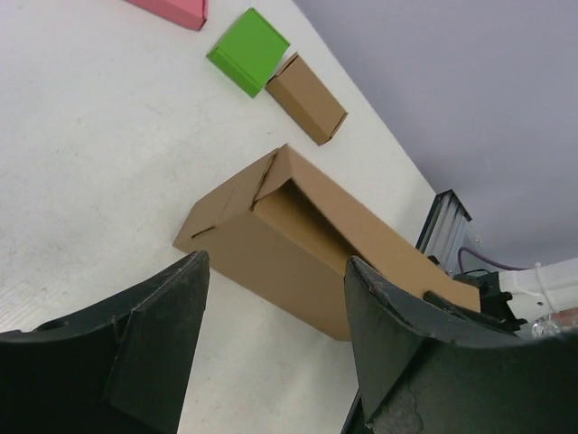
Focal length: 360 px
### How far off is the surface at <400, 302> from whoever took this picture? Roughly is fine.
9 centimetres

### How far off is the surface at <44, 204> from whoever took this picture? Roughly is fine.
33 centimetres

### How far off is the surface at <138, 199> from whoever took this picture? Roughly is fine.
38 centimetres

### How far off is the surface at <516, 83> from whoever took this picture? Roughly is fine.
62 centimetres

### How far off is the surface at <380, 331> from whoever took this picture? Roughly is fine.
9 centimetres

